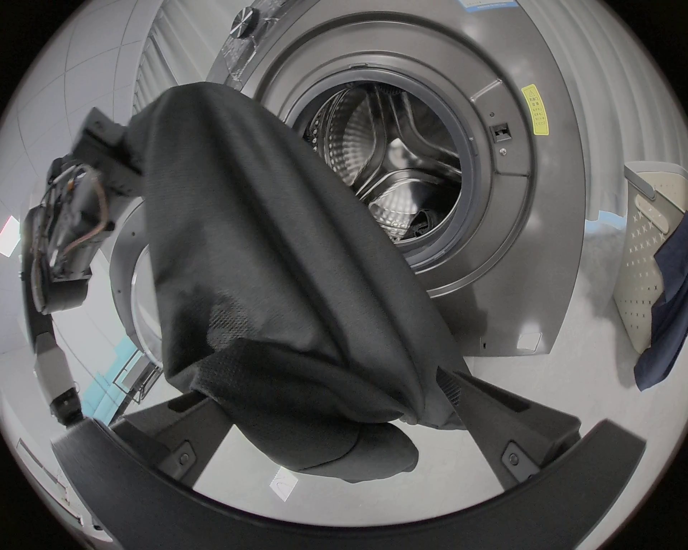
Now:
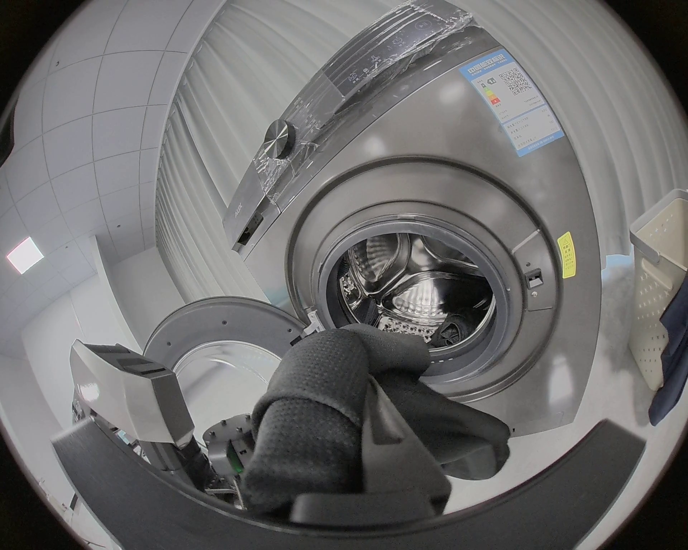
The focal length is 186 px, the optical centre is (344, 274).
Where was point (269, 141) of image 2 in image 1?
[236, 25]
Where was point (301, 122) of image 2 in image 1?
[265, 5]
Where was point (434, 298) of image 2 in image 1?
[410, 205]
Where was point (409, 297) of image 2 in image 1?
[385, 203]
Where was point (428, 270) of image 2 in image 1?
[404, 168]
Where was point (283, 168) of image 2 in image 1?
[246, 45]
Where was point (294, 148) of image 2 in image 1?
[257, 26]
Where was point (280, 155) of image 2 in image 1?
[243, 34]
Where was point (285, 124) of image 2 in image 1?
[250, 9]
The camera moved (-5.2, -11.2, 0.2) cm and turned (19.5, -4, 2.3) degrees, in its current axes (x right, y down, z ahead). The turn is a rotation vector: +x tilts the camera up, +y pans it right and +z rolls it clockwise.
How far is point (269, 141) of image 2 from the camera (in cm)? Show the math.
In image 1: (236, 25)
Lens distortion: too large to triangulate
Depth by eye ≈ 22.7 cm
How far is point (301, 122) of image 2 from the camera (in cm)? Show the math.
In image 1: (265, 5)
Lens distortion: too large to triangulate
Depth by eye ≈ 20.4 cm
